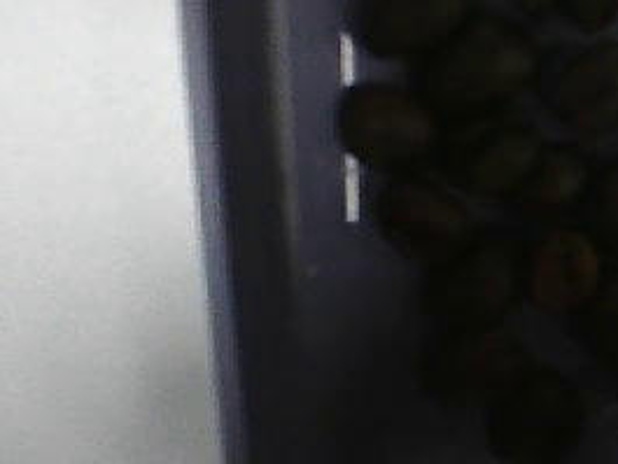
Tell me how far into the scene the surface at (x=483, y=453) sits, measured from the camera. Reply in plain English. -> The range from the camera to the surface at (x=483, y=453) is 0.122 m.
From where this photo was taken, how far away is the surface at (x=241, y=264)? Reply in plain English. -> From where the picture was taken, the surface at (x=241, y=264) is about 0.123 m away.
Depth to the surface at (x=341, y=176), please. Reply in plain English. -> The camera depth at the surface at (x=341, y=176) is 0.119 m.
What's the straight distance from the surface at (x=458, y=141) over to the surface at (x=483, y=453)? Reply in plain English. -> Measured point to point, the surface at (x=458, y=141) and the surface at (x=483, y=453) are 0.034 m apart.
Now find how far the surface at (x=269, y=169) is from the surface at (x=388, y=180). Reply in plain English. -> A straight line from the surface at (x=388, y=180) to the surface at (x=269, y=169) would be 0.012 m long.
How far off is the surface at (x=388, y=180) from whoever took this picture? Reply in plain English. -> The distance from the camera to the surface at (x=388, y=180) is 0.119 m.
